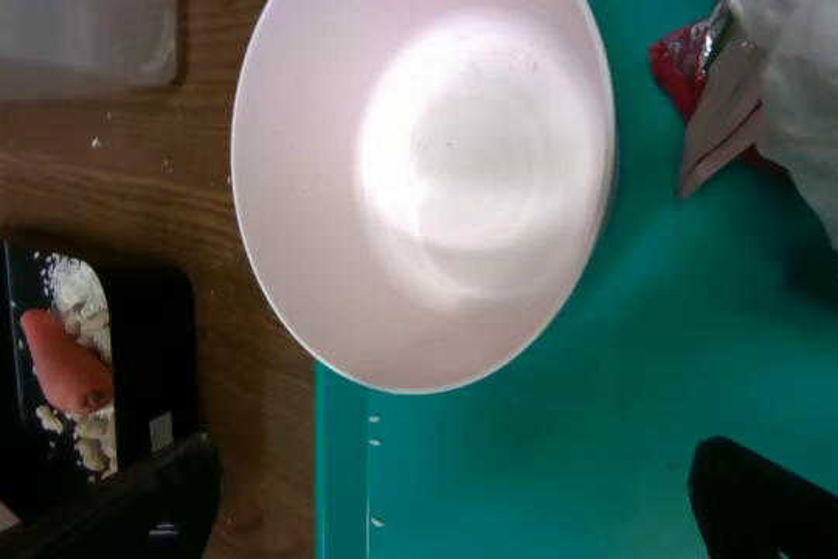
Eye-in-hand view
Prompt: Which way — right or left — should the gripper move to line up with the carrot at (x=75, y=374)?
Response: Left.

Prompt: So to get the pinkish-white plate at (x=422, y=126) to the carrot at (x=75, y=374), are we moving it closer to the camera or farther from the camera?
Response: Farther.

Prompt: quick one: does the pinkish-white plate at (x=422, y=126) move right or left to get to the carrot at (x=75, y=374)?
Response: Left.

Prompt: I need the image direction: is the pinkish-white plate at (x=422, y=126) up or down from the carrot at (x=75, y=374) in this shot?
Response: Up.

